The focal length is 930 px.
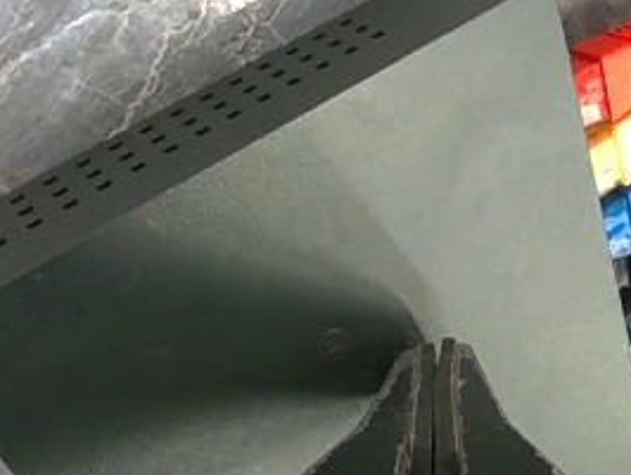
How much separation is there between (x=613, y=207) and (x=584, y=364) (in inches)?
1.19

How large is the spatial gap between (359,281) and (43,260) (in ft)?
0.147

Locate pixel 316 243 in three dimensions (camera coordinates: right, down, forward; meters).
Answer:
(0.000, 0.001, 0.134)

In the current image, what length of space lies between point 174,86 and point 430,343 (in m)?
0.056

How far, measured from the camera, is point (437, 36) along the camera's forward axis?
13.1 cm

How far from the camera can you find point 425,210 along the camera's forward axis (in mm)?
140

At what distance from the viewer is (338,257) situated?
0.446 ft

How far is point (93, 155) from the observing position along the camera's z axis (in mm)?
138

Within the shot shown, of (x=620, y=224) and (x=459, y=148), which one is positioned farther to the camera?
(x=620, y=224)

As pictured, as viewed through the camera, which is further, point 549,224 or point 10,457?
point 549,224

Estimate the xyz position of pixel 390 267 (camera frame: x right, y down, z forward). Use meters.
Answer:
(0.012, 0.004, 0.141)

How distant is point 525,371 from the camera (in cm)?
16.2

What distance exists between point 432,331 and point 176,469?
0.146 feet

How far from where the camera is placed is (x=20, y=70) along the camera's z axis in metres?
0.132

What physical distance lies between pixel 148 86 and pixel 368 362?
0.174 feet

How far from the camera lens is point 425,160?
0.450 ft

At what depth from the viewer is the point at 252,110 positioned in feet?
0.433

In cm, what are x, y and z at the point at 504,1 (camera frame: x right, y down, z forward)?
(2.8, -3.5, 13.4)

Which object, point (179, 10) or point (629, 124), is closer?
point (179, 10)

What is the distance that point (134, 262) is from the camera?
12.2cm
